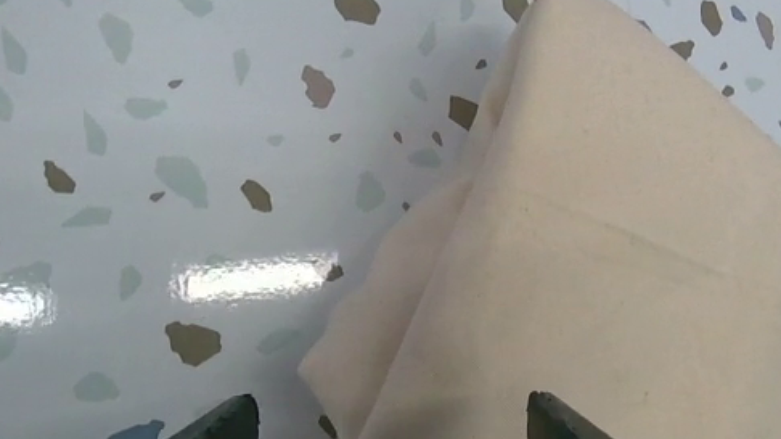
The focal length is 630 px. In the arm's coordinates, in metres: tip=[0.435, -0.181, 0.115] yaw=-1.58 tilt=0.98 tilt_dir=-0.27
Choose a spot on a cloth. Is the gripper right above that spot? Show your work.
Cloth: pixel (645, 280)
Spot straight below the gripper: (349, 392)
Gap right in the image ≈ 0.099 m
Gap up in the image ≈ 0.037 m
Image right, in the arm's axes = (cos(yaw), sin(yaw)) = (cos(-1.58), sin(-1.58)) = (-0.009, -1.000)
Image up, in the arm's axes = (-sin(yaw), cos(yaw)) = (1.000, -0.009)
Move = gap right × image right + gap up × image up = 0.099 × (-0.009, -1.000) + 0.037 × (1.000, -0.009) = (0.036, -0.099) m
New position = tip + move = (0.435, -0.181) + (0.036, -0.099) = (0.471, -0.280) m
Distance to move = √(0.036² + (-0.099)²) = 0.105 m
Lined up (within 0.02 m)? 0.105 ≥ 0.02, so no
